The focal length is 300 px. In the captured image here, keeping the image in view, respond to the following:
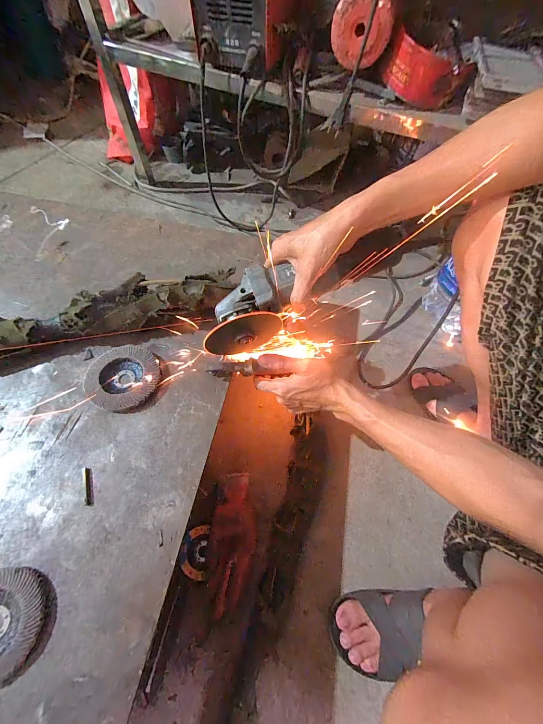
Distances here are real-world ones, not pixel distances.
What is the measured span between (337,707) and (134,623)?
316mm

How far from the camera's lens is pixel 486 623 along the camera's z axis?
0.526ft

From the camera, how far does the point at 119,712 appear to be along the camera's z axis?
259 mm

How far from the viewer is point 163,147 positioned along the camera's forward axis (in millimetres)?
925

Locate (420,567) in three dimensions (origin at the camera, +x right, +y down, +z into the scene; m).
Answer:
(0.239, 0.329, 0.474)

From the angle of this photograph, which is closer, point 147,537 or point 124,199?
point 147,537

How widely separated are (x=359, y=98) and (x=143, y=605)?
845mm

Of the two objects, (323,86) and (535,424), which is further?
(323,86)

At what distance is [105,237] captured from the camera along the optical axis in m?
0.552

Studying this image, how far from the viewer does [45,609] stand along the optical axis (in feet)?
0.943

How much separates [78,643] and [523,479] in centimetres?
44.5

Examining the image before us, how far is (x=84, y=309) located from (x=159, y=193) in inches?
26.38

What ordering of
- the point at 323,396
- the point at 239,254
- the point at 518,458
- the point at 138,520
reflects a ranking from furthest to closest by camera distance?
the point at 239,254 → the point at 323,396 → the point at 138,520 → the point at 518,458

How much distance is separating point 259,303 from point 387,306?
480 mm

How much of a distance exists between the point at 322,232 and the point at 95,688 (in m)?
0.491

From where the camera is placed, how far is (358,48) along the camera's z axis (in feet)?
1.694

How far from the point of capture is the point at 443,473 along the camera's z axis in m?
0.315

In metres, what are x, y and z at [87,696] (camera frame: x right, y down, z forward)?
(-0.163, 0.295, 0.261)

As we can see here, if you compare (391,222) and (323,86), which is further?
(323,86)

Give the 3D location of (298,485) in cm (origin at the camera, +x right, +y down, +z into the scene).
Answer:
(4.8, 21.9, 52.4)

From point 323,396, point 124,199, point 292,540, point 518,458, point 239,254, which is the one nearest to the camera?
point 518,458

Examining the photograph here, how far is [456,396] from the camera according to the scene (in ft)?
1.897

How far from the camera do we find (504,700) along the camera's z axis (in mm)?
124
